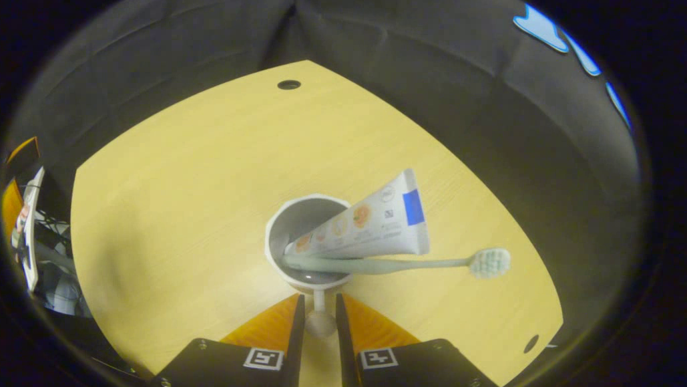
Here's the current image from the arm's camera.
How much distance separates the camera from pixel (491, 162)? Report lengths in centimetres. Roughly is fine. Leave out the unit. 36
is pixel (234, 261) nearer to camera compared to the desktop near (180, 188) yep
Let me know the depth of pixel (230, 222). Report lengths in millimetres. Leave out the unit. 258
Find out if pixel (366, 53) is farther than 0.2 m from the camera yep
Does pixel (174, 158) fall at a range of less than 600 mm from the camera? yep
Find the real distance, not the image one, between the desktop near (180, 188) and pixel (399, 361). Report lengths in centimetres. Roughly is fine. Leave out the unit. 37
